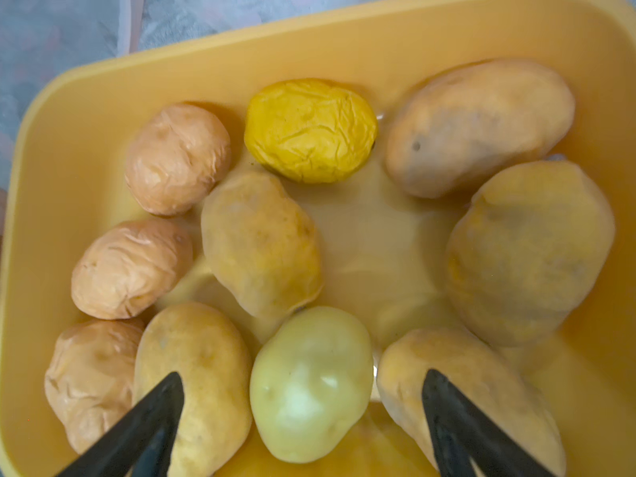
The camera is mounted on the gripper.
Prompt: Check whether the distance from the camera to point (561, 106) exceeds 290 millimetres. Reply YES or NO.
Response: NO.

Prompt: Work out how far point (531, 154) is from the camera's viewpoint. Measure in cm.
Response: 13.9 centimetres.

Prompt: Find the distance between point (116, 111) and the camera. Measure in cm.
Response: 18.9 centimetres.

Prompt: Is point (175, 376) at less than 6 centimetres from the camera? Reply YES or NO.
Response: NO.

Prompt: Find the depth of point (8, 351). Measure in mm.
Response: 163 millimetres.

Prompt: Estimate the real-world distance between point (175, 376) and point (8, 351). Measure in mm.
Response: 172 millimetres.

